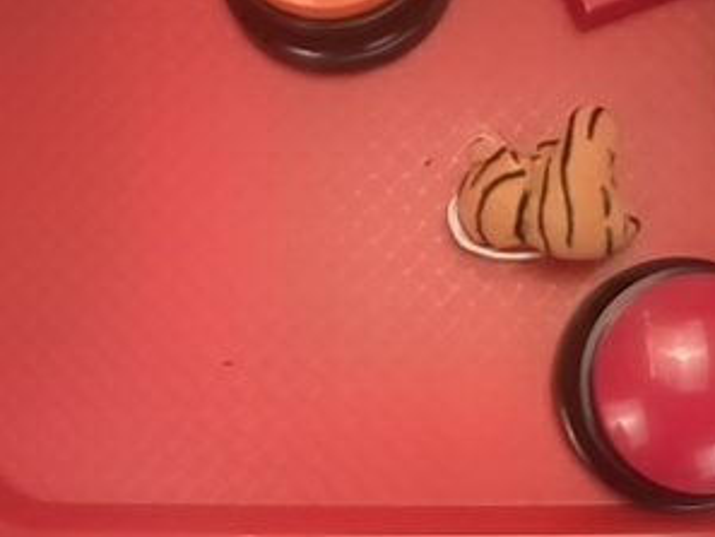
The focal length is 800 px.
striped tiger toy (x, y) - (545, 198)
d(the red button at (696, 374), the spot at pixel (376, 453)) - 11.2 cm
the spot at pixel (583, 434) z distance from camera - 25.6 cm
red tray in frame - yes
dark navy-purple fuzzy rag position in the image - not in this picture
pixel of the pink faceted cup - not in frame
